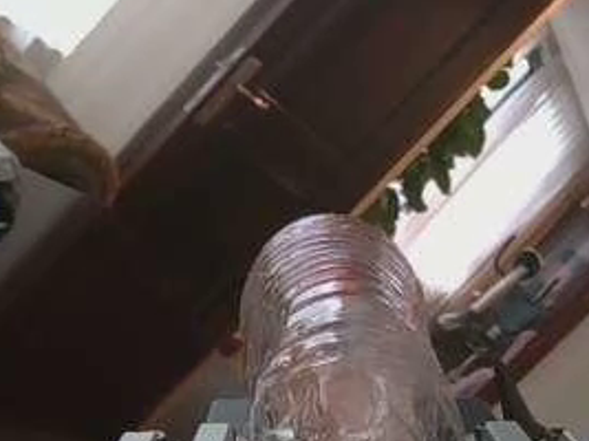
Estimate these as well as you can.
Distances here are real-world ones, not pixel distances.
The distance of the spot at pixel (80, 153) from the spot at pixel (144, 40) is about 1.14 m.
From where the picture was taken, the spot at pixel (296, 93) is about 2.47 m away.
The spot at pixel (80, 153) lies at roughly 1.44 m from the camera.
